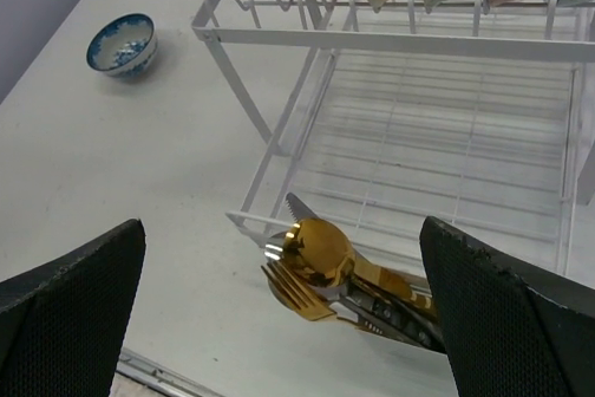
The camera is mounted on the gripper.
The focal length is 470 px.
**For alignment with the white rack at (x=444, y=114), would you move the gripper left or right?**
right

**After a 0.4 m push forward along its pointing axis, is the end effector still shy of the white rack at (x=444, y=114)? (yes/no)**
no

